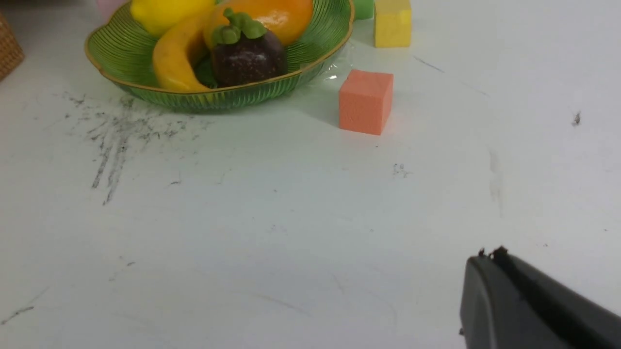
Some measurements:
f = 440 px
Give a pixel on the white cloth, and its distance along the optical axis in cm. I don't see any white cloth in this image.
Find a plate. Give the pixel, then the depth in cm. [121, 53], 41.5 cm
